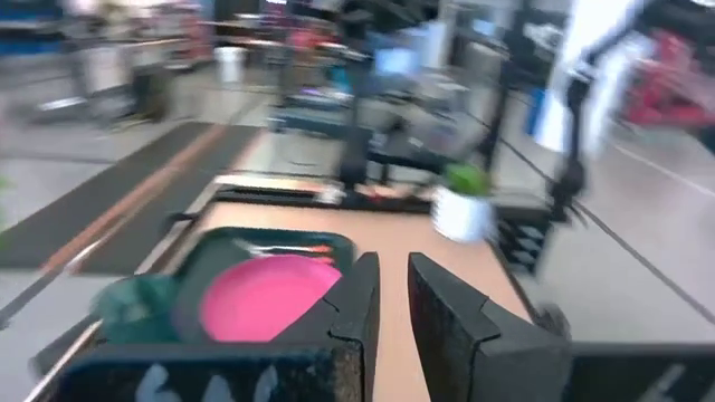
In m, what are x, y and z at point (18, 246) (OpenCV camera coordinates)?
(-2.078, 0.249, 2.173)

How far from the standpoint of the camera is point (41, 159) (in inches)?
130.11

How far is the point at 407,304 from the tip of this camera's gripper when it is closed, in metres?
0.62

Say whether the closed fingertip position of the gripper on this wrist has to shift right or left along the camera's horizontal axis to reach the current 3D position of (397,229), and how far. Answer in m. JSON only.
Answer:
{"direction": "right", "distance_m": 0.085}

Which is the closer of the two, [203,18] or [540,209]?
[540,209]

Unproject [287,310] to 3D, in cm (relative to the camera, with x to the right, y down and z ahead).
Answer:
(-13.1, 18.9, 64.5)

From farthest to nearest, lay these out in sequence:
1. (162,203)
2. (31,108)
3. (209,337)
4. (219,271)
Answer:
1. (31,108)
2. (162,203)
3. (219,271)
4. (209,337)

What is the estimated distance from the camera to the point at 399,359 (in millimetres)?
586

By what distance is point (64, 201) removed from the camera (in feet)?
8.76

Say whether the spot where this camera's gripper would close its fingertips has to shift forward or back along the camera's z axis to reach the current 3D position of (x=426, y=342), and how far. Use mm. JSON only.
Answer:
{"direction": "back", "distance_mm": 23}

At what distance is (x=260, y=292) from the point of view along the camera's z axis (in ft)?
2.23

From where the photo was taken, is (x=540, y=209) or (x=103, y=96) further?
(x=103, y=96)

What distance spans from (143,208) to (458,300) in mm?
3086

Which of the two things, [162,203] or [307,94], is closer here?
[307,94]

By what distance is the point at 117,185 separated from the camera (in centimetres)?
296.0

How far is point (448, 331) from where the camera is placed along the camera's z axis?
0.236 feet

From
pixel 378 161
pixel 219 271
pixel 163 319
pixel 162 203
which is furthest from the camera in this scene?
pixel 162 203

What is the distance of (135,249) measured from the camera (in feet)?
7.33

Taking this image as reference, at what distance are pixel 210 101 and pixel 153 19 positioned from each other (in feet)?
3.83

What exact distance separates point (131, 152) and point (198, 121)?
1228mm

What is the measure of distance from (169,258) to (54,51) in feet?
16.36

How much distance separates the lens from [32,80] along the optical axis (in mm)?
4479

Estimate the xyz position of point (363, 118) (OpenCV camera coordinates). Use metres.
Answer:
(0.008, -0.230, 0.967)

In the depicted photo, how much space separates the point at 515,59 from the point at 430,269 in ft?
2.88

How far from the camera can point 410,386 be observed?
0.54m

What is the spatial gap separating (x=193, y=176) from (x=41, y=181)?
3.807 feet

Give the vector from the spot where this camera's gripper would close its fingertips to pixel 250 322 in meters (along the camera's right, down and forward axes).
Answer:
(-0.197, 0.180, 0.504)
